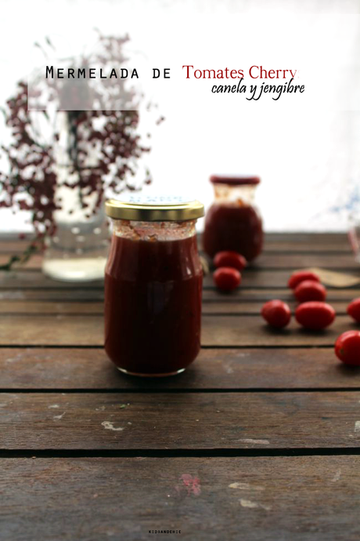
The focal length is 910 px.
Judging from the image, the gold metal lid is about 6.4 centimetres long.
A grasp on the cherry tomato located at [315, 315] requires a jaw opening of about 2.3 centimetres.
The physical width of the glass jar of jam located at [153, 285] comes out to 6.3 centimetres.
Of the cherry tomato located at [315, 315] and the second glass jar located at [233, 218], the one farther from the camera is the second glass jar.
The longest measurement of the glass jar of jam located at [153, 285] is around 11.6 centimetres.
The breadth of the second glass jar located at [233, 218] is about 7.2 centimetres.
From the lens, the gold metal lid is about 58.4 centimetres away.
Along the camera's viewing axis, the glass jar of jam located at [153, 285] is 59.9 centimetres out.
